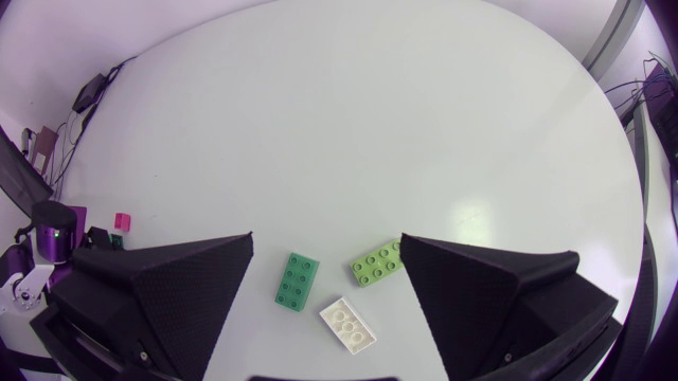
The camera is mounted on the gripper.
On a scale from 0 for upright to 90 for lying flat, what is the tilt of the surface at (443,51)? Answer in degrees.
90

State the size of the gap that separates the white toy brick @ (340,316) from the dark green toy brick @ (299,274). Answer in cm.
2.1

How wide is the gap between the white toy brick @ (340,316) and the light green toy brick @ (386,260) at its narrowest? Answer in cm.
2.2

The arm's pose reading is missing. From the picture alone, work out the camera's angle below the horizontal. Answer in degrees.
72

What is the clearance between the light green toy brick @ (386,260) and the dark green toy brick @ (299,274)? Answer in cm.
3.5

